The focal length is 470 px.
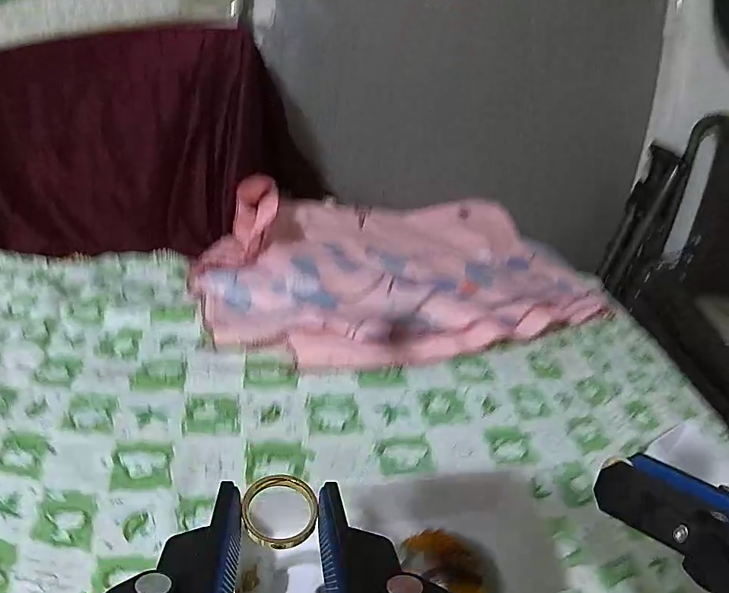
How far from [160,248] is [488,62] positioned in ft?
2.00

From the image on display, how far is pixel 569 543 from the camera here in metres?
0.28

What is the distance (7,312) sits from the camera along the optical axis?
394 millimetres

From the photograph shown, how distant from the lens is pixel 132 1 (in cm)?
52.4

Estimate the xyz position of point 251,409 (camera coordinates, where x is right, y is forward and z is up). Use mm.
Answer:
(-86, 343, -86)

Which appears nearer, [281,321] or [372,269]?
[281,321]

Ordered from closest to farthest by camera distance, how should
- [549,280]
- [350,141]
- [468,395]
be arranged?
[468,395] < [549,280] < [350,141]

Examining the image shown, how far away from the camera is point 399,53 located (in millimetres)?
688

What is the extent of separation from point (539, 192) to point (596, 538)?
694 mm

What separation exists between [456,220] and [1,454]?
70.1cm

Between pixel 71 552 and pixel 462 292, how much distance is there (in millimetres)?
456

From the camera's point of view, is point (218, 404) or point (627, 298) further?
point (627, 298)

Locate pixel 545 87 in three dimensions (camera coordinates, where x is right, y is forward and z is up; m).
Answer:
(0.339, 0.751, 0.386)

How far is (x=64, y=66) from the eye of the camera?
41.3 centimetres

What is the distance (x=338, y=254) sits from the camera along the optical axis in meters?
0.57

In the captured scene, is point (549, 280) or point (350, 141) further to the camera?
point (350, 141)

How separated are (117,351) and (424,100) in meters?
0.61

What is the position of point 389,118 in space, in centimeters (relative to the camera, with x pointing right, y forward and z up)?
(4.9, 73.9, 29.5)

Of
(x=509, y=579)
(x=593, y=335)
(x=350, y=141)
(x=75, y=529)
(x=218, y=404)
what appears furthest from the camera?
(x=350, y=141)

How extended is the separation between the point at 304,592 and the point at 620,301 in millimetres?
773

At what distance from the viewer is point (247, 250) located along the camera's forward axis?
0.52 meters

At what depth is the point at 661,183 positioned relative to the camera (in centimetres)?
73.4

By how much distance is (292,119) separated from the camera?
0.71m
